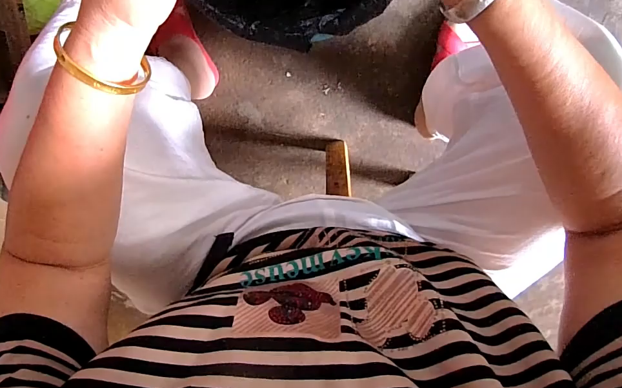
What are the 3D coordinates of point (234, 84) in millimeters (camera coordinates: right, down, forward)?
(-144, -208, 726)

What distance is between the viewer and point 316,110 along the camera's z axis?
739 millimetres

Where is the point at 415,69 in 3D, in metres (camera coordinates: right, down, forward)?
(0.196, -0.219, 0.680)

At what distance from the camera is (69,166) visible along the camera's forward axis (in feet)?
0.691

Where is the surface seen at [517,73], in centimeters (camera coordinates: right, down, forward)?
(12.3, -6.4, 20.1)

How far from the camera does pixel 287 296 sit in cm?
24.7

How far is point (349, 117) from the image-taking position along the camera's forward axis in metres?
0.741

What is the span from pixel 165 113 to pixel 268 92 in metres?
0.373

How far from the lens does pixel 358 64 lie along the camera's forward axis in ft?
2.231

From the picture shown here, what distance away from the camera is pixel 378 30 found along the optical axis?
0.645 meters

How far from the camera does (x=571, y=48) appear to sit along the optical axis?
7.11 inches

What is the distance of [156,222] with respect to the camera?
0.352 meters

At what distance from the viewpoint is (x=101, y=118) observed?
0.203 metres
